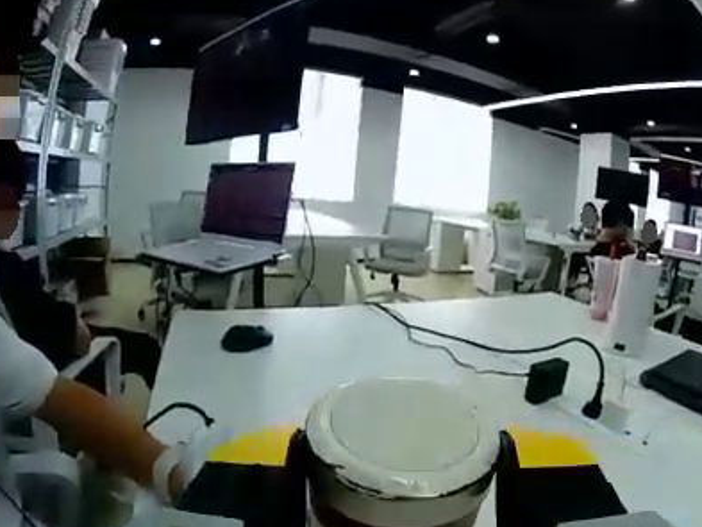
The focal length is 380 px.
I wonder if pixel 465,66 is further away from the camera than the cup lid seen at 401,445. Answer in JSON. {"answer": true}
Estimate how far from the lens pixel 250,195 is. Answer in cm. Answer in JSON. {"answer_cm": 104.9}
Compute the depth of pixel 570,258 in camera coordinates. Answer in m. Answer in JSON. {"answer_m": 3.252}
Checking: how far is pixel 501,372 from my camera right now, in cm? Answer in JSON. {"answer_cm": 60.0}
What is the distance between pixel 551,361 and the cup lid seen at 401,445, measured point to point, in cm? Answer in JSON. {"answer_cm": 52.3}
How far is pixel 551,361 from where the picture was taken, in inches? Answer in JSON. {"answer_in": 20.2}
